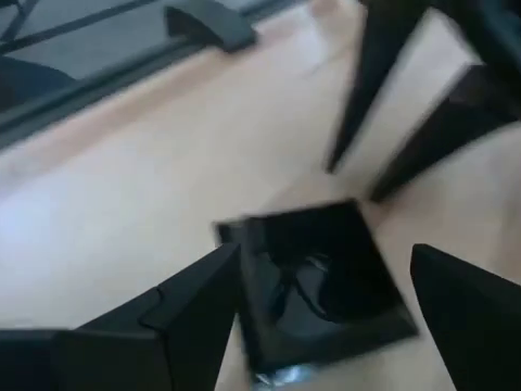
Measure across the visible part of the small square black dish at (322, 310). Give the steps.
Physical size ≈ 5.8 cm
Edge pixels: (301, 210), (336, 360)
Apparent size = sqrt((336 - 301)^2 + (360 - 210)^2) = 154 px
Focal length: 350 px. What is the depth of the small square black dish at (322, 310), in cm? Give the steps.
Depth = focal length * physical size / apparent size = 350 * 5.8 / 154 = 13.2 cm
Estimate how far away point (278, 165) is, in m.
0.16
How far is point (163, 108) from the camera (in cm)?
17.5
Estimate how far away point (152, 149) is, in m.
0.16
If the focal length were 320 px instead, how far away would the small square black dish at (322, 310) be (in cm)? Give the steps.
Depth = focal length * physical size / apparent size = 320 * 5.8 / 154 = 12.1 cm
